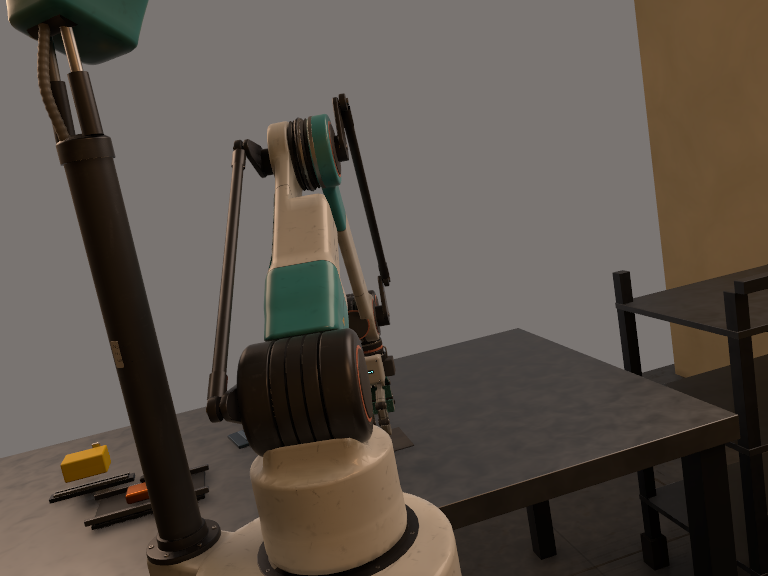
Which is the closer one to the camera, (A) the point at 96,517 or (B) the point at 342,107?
(B) the point at 342,107

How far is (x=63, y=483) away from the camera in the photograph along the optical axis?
1572 mm

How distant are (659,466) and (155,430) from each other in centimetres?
244.0

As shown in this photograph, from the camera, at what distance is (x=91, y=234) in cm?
73.3

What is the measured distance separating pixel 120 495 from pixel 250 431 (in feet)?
2.989

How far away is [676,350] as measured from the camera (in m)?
3.599

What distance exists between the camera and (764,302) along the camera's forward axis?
67.34 inches

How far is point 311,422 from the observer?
0.671m

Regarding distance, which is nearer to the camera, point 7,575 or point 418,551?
point 418,551

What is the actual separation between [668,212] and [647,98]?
0.588 metres

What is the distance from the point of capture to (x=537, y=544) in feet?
7.341

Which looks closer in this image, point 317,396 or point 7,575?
point 317,396

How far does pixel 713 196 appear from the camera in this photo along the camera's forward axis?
3091 mm

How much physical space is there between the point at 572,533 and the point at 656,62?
7.450ft

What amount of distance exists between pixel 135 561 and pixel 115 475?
0.410 metres

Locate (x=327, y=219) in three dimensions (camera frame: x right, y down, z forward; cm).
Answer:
(-7.3, -8.8, 85.6)

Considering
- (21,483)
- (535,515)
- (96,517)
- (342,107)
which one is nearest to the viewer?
(342,107)

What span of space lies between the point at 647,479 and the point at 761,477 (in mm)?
479

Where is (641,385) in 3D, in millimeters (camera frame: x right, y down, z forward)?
(587, 222, 1520)

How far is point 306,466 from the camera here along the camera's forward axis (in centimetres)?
68.5

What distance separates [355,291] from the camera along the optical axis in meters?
1.172

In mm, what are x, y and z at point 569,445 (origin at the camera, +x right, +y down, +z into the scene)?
(359, 305, 1289)

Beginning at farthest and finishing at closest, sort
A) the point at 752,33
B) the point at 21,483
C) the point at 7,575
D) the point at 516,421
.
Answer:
the point at 752,33 > the point at 21,483 > the point at 516,421 > the point at 7,575
